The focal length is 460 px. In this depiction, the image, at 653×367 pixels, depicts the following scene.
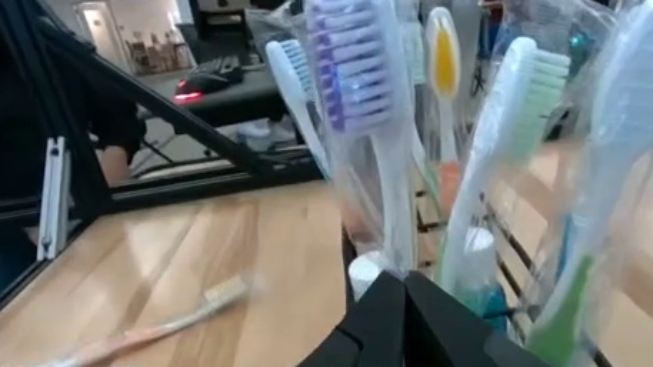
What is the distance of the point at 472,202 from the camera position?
0.13 m

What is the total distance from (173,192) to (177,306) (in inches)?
10.41

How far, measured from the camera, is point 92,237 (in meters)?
0.56

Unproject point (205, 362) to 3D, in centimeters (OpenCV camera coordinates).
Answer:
(-8.1, 11.9, 30.7)

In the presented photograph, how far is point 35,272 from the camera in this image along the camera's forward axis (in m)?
0.49

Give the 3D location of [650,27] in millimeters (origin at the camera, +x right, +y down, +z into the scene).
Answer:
(70, -34, 97)

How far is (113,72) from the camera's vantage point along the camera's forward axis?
56.4cm

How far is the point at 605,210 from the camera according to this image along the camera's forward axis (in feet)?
0.37

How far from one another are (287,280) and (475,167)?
283 millimetres

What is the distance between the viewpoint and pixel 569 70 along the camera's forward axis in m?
0.12

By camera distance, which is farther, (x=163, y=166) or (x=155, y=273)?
(x=163, y=166)

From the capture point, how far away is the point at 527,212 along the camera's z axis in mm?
424

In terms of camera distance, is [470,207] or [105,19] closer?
[470,207]

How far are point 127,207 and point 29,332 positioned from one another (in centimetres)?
25.4

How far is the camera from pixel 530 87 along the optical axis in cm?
12.2

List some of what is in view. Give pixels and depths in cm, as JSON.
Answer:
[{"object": "upright brushes", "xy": [392, 197], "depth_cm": 13.3}]

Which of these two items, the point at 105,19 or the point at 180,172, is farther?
the point at 105,19
